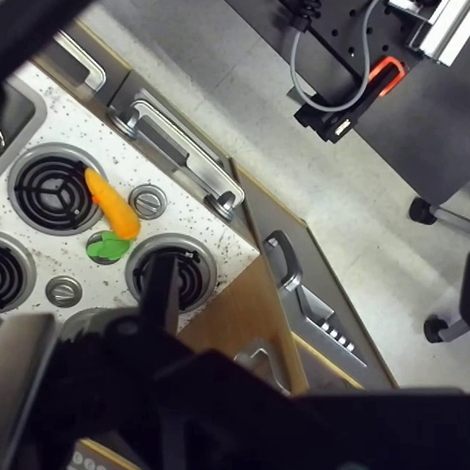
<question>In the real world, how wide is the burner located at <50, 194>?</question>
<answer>4.1 in</answer>
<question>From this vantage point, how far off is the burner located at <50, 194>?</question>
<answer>28.1 in</answer>
